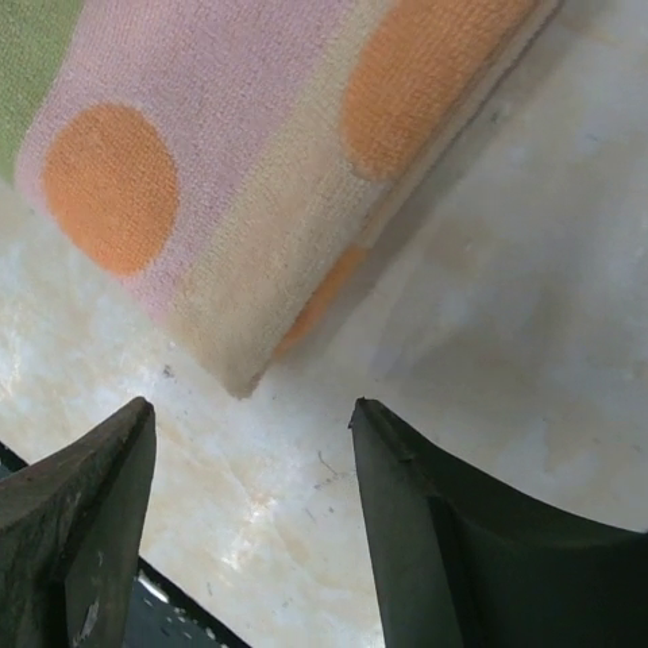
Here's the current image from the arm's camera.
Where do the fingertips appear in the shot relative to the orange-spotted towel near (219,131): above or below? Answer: below
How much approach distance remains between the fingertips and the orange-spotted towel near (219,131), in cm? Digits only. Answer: 4.3
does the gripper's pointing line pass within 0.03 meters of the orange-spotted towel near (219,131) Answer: no
